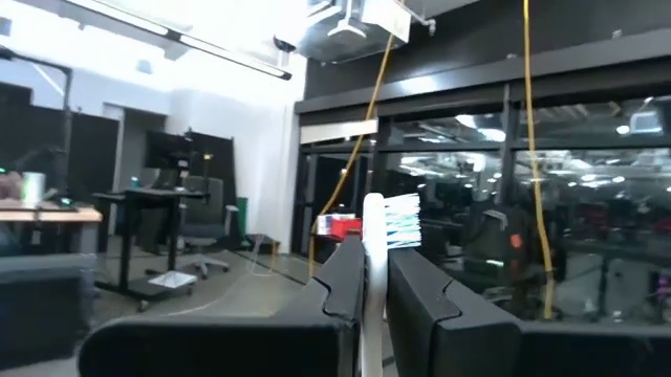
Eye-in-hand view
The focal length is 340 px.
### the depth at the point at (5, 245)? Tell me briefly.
Estimated at 2.06 m.

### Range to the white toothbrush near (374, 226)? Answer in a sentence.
The camera is 0.10 m from the white toothbrush near (374, 226).

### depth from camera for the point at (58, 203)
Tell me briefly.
2.36 m, roughly.

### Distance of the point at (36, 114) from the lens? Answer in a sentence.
The camera is 3.04 m from the point at (36, 114).

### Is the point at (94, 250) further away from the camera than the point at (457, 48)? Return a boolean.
False

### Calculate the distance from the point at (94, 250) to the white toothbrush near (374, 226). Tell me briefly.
Roughly 2.82 m in a straight line.

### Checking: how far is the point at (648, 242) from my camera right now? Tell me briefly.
Around 2.68 m.

